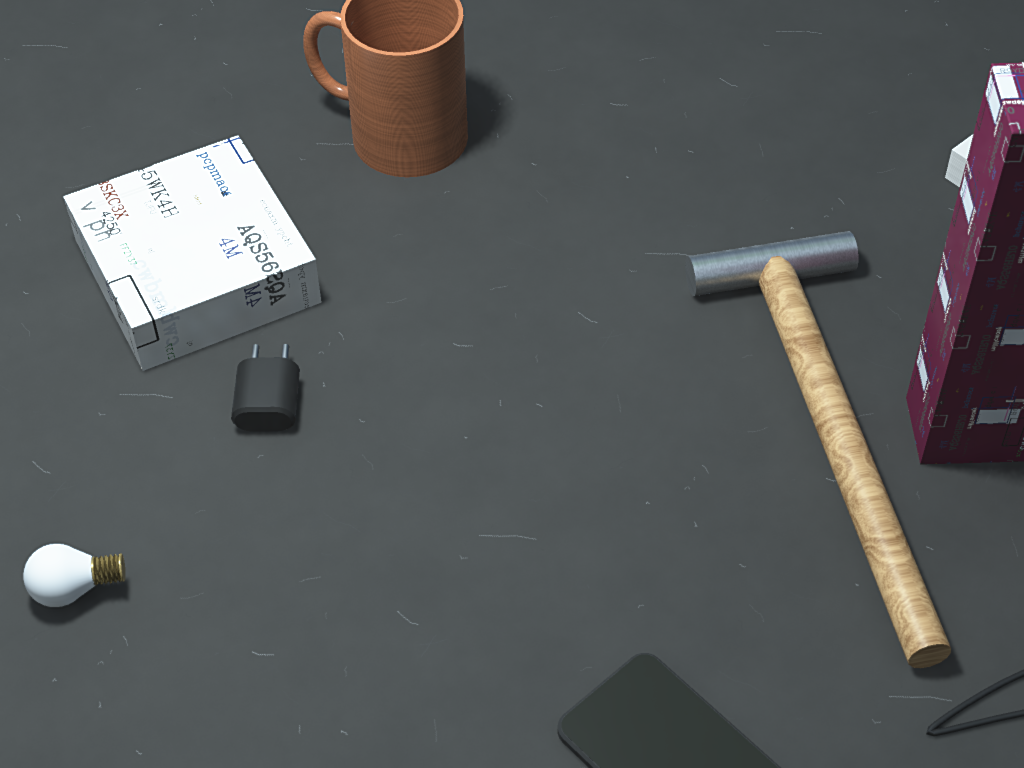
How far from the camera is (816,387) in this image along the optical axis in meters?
1.109

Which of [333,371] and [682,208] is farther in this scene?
[682,208]

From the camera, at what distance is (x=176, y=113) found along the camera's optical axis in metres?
1.306

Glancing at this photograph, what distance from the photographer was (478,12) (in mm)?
1374

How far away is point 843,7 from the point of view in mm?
1374

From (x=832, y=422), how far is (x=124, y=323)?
44.7cm

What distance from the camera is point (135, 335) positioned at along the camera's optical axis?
112.5 cm

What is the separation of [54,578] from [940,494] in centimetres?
52.1

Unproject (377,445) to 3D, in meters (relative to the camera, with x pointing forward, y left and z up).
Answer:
(1.113, 0.083, -0.038)

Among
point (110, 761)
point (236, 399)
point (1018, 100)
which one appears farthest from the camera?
point (236, 399)

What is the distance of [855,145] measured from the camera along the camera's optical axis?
127.8 cm

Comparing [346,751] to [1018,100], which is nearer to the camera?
[1018,100]

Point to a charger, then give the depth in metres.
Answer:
(265, 392), 1.110 metres

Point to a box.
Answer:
(193,251)

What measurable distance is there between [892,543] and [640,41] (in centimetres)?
48.7

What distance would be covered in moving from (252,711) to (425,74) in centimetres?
44.1

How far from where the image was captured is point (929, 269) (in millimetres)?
1202

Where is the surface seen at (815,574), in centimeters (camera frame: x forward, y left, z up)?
(105.0, -17.7, -11.1)

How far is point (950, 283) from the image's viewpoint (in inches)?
39.96
